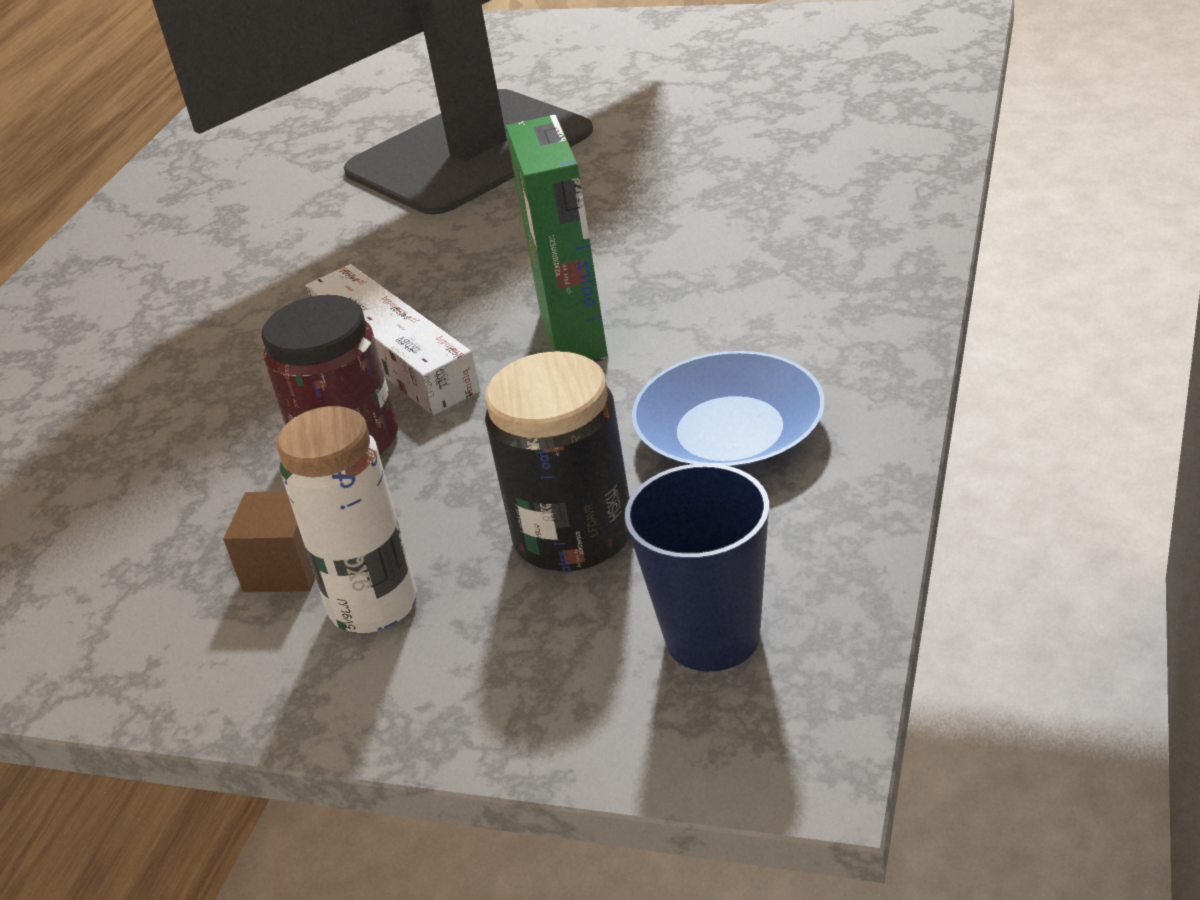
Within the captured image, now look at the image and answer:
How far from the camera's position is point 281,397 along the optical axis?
1.140 m

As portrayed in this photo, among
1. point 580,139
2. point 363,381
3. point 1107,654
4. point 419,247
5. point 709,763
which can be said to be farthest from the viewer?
point 1107,654

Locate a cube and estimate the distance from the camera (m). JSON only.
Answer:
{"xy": [268, 545], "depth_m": 1.044}

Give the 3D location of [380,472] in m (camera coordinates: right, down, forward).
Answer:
(-0.138, 0.014, 0.971)

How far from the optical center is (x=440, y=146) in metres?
1.574

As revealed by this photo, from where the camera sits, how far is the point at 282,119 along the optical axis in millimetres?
1705

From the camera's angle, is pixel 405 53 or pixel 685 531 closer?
pixel 685 531

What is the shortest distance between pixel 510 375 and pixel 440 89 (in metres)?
0.588

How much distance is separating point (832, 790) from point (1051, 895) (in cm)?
104.3

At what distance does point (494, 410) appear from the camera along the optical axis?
0.984m

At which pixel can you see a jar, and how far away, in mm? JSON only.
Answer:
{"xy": [346, 519], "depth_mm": 960}

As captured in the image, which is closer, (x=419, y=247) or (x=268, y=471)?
(x=268, y=471)

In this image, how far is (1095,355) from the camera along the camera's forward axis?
2592mm

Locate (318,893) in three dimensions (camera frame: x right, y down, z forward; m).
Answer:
(-0.352, 0.554, 1.925)

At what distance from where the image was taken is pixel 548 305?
3.947 ft

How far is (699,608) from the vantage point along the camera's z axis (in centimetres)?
91.3

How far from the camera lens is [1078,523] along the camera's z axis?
7.452 ft

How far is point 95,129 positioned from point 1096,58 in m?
2.543

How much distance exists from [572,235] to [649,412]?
14.9cm
